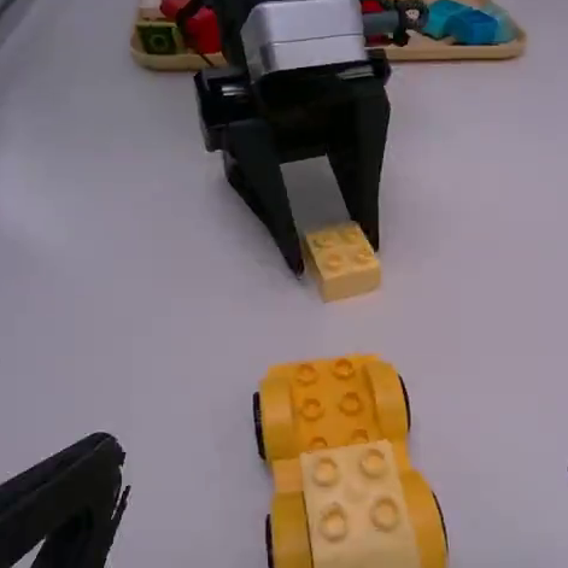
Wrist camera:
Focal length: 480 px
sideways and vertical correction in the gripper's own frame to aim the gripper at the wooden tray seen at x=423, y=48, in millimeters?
right by 70 millimeters and up by 79 millimeters

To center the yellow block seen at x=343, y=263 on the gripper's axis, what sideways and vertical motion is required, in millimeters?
left by 3 millimeters and down by 25 millimeters

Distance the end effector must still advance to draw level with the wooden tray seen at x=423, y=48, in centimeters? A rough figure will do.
approximately 42 centimeters

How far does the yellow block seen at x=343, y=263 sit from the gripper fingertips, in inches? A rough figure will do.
approximately 6 inches

